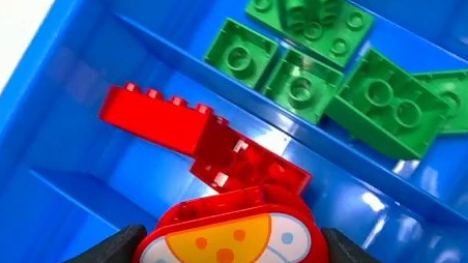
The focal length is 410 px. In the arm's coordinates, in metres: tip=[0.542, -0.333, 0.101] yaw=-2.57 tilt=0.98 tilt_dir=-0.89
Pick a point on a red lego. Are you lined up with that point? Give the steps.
Red lego: pixel (234, 259)
Spot straight below the gripper: (231, 236)
Gap right in the picture ≈ 0.007 m
Gap up in the picture ≈ -0.006 m
Picture right, in the arm's axes = (cos(yaw), sin(yaw)) = (cos(-2.57), sin(-2.57)) = (-0.841, -0.541)
Picture up, in the arm's axes = (-sin(yaw), cos(yaw)) = (0.541, -0.841)
Move = gap right * picture right + gap up * picture up = 0.007 * (-0.841, -0.541) + (-0.006) * (0.541, -0.841) = (-0.009, 0.001) m
Goal = tip + move = (0.542, -0.333) + (-0.009, 0.001) = (0.533, -0.332) m
Length of the move = sqrt((-0.009)^2 + 0.001^2) = 0.009 m
Lined up (within 0.02 m)? 0.009 < 0.02, so yes
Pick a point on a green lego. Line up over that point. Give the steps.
Green lego: pixel (381, 104)
Spot straight below the gripper: (231, 236)
Gap right in the picture ≈ 0.062 m
Gap up in the picture ≈ 0.060 m
Picture right, in the arm's axes = (cos(yaw), sin(yaw)) = (cos(-2.57), sin(-2.57)) = (-0.841, -0.541)
Picture up, in the arm's axes = (-sin(yaw), cos(yaw)) = (0.541, -0.841)
Move = gap right * picture right + gap up * picture up = 0.062 * (-0.841, -0.541) + 0.060 * (0.541, -0.841) = (-0.020, -0.084) m
Goal = tip + move = (0.542, -0.333) + (-0.020, -0.084) = (0.522, -0.417) m
Length of the move = sqrt((-0.020)^2 + (-0.084)^2) = 0.086 m
Lined up to begin with (within 0.02 m)? 0.086 >= 0.02, so no
